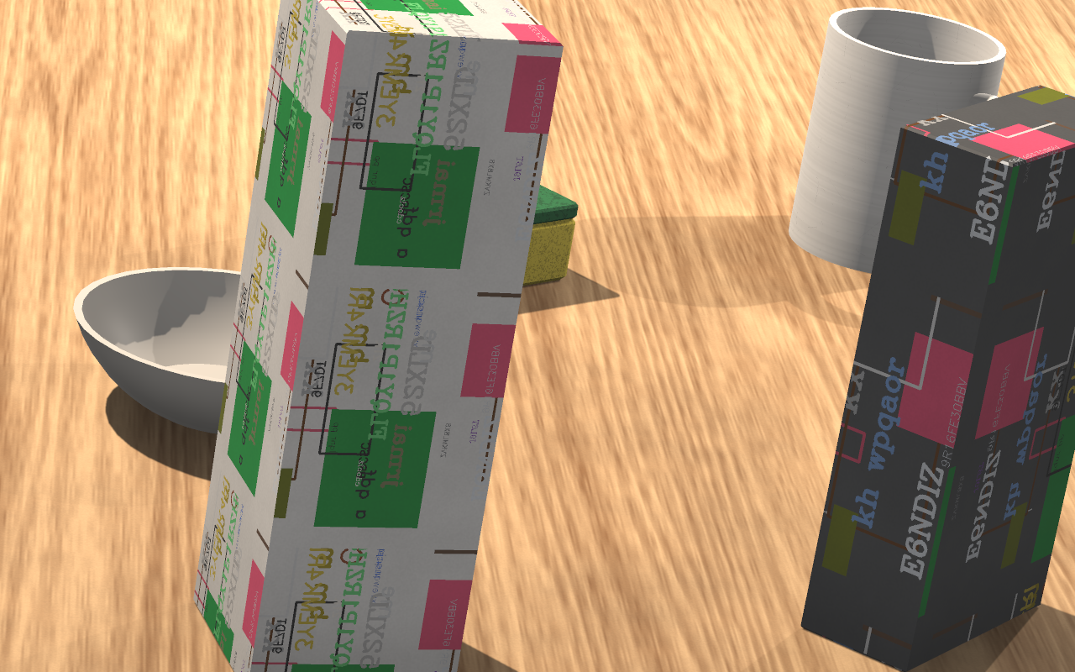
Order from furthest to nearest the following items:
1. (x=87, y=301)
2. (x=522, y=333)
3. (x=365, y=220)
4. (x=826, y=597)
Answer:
(x=522, y=333) → (x=87, y=301) → (x=826, y=597) → (x=365, y=220)

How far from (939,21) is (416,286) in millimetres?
588

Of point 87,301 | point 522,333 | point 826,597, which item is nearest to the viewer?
point 826,597

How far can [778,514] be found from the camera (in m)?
1.47

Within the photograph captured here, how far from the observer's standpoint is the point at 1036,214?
132.2 centimetres

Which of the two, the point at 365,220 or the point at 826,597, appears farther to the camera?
the point at 826,597

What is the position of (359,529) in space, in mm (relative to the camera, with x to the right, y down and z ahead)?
(-53, 58, 1253)

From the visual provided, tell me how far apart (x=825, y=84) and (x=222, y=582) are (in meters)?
0.52

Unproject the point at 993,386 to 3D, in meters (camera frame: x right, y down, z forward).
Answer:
(0.146, 0.016, 1.338)

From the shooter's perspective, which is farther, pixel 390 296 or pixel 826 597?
pixel 826 597

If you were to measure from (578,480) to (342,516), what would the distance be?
9.06 inches

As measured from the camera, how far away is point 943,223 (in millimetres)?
1315

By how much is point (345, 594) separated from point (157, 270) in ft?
0.92

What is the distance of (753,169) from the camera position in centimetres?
184.1

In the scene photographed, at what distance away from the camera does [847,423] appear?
4.431ft

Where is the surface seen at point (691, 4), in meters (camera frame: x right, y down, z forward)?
(0.077, -0.165, 2.079)

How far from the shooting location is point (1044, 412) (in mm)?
1377

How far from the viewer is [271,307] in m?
1.25

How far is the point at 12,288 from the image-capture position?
1.55m

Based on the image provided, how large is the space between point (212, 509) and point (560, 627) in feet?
0.41

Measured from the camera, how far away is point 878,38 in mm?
1769

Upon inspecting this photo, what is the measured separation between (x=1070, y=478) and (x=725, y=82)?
0.46 m

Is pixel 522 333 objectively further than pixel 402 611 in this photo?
Yes
